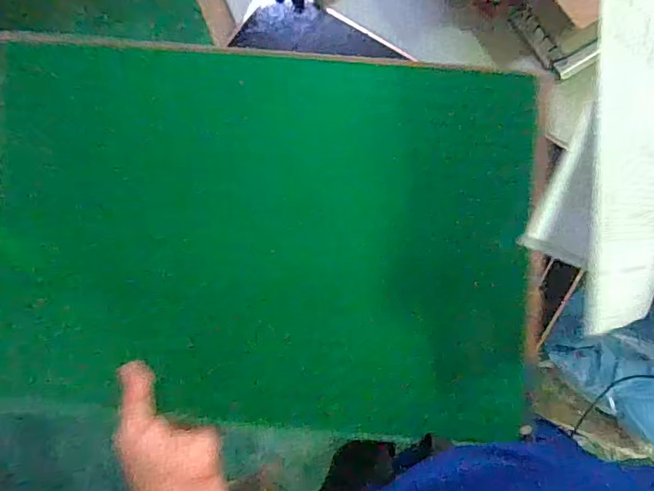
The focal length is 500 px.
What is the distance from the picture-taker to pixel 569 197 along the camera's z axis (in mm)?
356

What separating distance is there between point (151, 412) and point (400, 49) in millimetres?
542

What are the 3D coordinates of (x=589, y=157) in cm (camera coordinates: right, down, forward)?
(19.6, -6.6, 34.4)

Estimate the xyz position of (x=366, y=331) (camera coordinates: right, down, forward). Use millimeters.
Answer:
(48, 93, 543)

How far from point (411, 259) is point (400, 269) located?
0.054ft

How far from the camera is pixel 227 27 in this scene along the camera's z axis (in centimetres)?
75.1

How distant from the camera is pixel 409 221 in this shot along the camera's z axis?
1.834ft

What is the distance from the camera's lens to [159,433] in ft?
1.554

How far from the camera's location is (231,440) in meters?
0.490

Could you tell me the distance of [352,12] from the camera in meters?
0.725

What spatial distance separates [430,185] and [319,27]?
323mm

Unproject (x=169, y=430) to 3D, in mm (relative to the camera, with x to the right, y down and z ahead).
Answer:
(-134, 165, 478)

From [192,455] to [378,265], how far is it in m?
0.258

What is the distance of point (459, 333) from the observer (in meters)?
0.507

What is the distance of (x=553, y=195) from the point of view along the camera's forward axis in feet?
1.199

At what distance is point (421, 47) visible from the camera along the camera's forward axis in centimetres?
69.3
